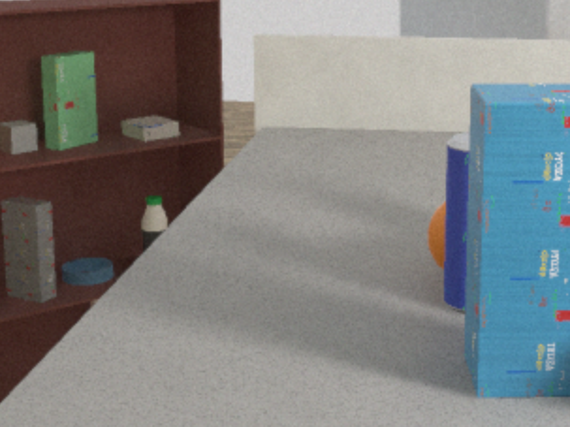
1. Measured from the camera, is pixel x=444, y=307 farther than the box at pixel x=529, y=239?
yep
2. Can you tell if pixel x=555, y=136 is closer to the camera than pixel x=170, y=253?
yep
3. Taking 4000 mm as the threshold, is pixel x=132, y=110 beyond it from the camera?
nope
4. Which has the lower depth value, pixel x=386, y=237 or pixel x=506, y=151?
pixel x=506, y=151
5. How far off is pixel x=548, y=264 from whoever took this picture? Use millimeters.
~697 mm
